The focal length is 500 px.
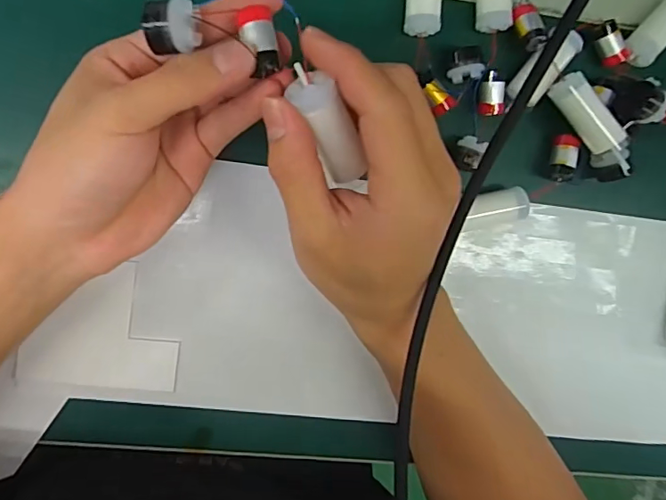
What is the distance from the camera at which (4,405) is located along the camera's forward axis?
0.28 meters

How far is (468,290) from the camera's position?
341 mm

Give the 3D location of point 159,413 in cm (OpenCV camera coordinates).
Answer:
(-10.5, 9.7, 30.8)

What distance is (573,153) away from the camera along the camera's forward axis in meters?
0.33

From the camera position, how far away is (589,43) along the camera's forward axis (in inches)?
12.65

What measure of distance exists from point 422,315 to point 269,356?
0.12 m

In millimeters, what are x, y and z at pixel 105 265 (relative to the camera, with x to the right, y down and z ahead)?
(-102, 7, 218)

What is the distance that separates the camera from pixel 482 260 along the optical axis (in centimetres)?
33.9

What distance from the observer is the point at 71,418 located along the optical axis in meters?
0.30

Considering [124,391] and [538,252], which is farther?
[538,252]

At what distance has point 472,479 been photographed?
0.29 metres

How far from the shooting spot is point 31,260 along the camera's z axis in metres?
0.20

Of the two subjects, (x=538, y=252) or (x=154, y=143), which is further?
(x=538, y=252)

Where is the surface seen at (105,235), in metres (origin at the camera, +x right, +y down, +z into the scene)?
(-0.097, -0.006, 0.207)

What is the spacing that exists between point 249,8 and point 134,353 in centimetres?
20.9

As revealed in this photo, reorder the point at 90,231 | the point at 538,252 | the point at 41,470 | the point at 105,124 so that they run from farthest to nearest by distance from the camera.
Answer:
the point at 538,252
the point at 41,470
the point at 90,231
the point at 105,124

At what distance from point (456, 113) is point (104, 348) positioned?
254mm

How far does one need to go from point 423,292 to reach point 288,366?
0.12 meters

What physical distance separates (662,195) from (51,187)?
1.306ft

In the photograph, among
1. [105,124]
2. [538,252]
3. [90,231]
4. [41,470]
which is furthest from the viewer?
[538,252]

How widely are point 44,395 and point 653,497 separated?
4.541ft

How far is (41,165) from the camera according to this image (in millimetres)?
191

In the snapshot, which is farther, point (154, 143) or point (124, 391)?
point (124, 391)
